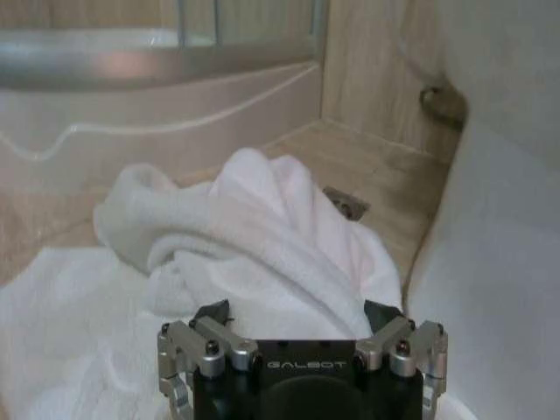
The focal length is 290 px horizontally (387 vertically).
Of the point at x=322, y=331 and the point at x=54, y=117, the lower depth value goes to the point at x=322, y=331.
The straight-line distance between the point at x=491, y=283 and the point at x=103, y=165 is 59.4cm.
The estimated depth of the point at x=103, y=165 from the camera is 52.5cm.
